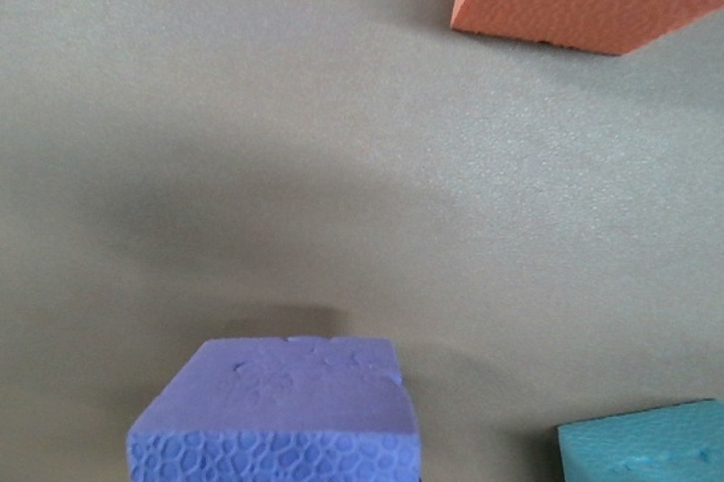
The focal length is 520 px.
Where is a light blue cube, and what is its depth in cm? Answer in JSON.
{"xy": [658, 480], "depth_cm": 15.2}
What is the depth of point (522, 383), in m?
0.191
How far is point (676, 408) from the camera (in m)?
0.185
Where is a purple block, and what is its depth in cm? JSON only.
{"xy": [276, 440], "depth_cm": 10.1}
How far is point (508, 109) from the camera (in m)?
0.175
